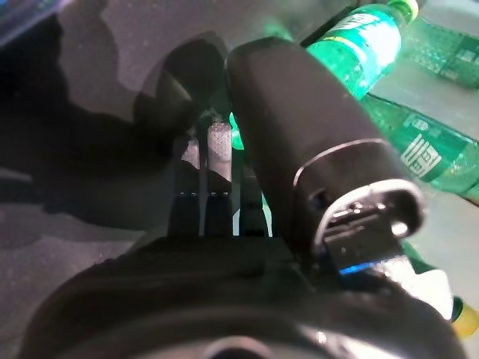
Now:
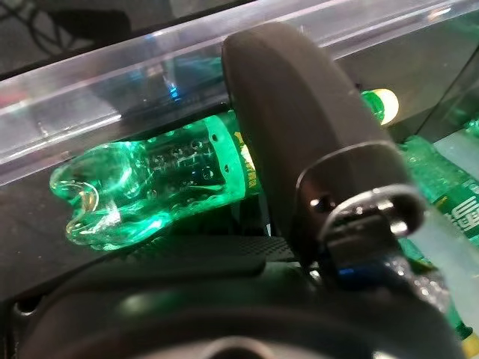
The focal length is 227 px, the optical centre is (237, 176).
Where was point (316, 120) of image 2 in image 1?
on the gripper
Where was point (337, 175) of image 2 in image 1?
on the gripper
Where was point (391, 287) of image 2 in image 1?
on the gripper
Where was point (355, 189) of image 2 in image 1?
on the gripper
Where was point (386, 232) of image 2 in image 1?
on the gripper
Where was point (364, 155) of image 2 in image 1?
on the gripper
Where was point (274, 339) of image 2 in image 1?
on the gripper
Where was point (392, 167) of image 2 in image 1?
on the gripper
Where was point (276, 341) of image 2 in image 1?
on the gripper
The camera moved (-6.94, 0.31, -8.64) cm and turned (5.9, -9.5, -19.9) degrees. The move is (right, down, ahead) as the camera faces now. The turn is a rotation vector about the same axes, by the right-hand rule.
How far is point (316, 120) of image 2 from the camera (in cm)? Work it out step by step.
Match in image 1: it moves with the camera, so can't triangulate
Depth ≈ 5.7 cm
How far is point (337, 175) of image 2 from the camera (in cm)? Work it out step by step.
Match in image 1: it moves with the camera, so can't triangulate
Depth ≈ 5.1 cm
